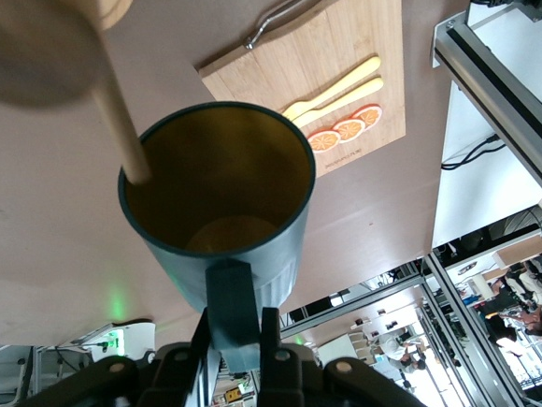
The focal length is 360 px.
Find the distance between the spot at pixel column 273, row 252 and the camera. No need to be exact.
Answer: 14cm
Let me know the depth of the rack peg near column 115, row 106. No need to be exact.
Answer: 13cm
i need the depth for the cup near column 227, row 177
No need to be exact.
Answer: 20cm
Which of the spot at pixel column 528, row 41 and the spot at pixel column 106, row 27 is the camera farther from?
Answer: The spot at pixel column 528, row 41
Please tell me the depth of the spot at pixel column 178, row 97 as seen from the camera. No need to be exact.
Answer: 44cm
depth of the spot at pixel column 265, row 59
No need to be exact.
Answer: 42cm
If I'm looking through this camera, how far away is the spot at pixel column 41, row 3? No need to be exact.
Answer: 13cm
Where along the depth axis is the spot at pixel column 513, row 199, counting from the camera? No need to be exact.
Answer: 131cm
